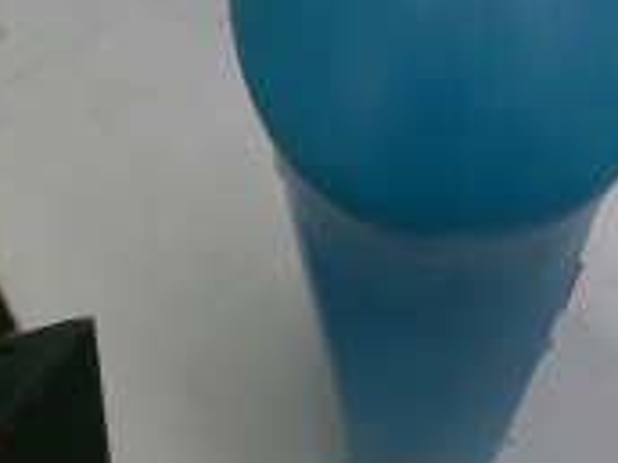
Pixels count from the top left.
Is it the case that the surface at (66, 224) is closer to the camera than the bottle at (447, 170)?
No.

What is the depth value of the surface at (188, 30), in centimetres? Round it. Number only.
31

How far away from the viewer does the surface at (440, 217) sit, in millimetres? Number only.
84

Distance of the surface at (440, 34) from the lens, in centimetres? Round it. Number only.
8

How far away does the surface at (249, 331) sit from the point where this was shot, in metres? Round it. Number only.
0.25

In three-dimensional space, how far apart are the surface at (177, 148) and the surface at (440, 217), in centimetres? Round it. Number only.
21

